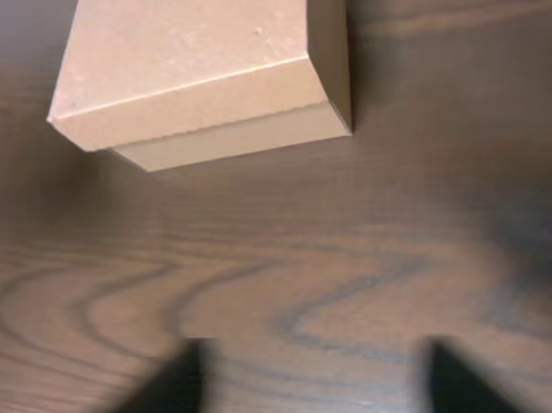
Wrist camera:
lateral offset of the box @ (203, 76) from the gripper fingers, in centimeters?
For the fingers to line up with the box @ (203, 76), the hand should shift 6.8 centimeters left.
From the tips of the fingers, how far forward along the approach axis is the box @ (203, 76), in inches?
The box @ (203, 76) lies ahead of the gripper tips, along the gripper axis, by 8.1 inches.
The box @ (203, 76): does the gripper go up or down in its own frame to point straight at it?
In gripper coordinates, pointing straight at the box @ (203, 76) requires the gripper to move up.
